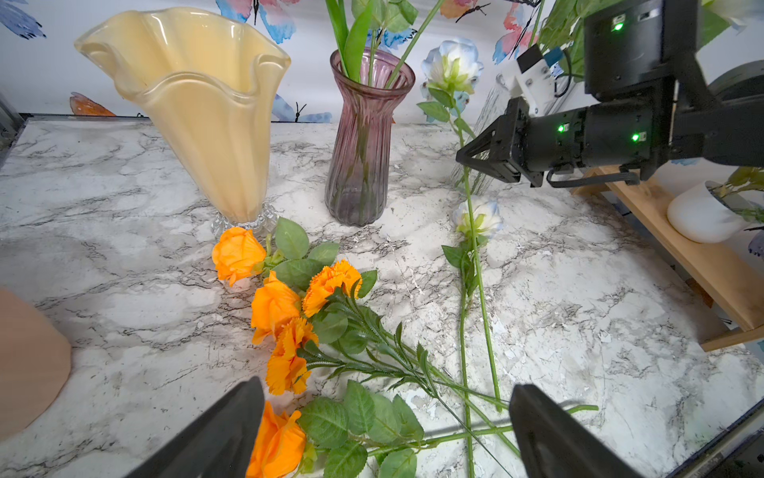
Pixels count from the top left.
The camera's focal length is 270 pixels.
Prompt: For someone behind the camera facing the same way, is the orange rose seen at (237,253) on their left-hand side?
Response: yes

Prompt: I want to add a text label beside the orange rose seen at (237,253) on its side away from the gripper. Should it go to the left or right of the orange rose seen at (237,253)?
Response: left

